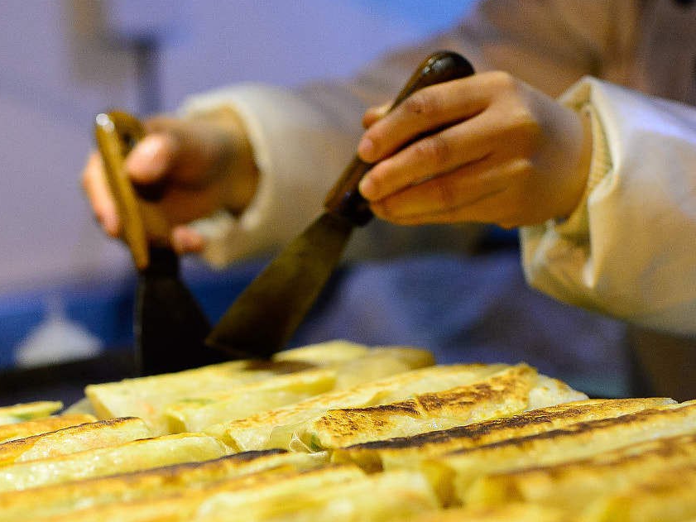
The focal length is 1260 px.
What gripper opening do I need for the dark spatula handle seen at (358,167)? 2.2 cm
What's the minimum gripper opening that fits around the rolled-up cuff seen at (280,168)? I'd estimate 11.5 cm.
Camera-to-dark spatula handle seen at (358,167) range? The camera is 64.6 cm from the dark spatula handle seen at (358,167).
